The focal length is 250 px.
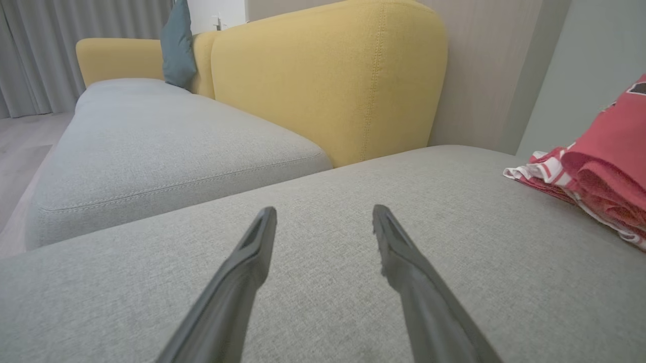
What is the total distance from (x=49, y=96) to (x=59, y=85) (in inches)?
5.92

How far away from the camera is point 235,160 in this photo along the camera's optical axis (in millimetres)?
472

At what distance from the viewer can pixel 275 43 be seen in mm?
760

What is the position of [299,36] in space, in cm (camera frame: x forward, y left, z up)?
(66.5, 6.3, 42.7)

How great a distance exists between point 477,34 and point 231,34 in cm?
95.4

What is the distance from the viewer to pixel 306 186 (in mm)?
316

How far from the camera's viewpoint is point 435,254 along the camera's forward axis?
0.644 ft

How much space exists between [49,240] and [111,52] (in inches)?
92.58

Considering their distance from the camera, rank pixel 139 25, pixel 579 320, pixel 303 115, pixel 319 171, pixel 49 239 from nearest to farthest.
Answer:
pixel 579 320 → pixel 49 239 → pixel 319 171 → pixel 303 115 → pixel 139 25

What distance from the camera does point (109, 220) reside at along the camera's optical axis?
0.345 m

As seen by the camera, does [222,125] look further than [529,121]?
No

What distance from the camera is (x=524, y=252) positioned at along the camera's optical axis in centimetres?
20.4

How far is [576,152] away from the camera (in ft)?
0.832

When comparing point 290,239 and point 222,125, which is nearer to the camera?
point 290,239

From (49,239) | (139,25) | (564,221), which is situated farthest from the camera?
(139,25)

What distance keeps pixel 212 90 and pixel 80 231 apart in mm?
1219

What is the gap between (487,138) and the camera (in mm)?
649

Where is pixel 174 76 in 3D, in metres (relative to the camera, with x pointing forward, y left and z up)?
(1.502, 0.920, 0.717)

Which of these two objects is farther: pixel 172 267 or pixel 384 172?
pixel 384 172

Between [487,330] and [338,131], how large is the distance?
536 millimetres

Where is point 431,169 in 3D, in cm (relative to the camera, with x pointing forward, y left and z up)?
(38.4, -16.9, 3.6)

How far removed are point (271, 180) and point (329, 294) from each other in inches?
14.17

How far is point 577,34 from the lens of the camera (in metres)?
0.626
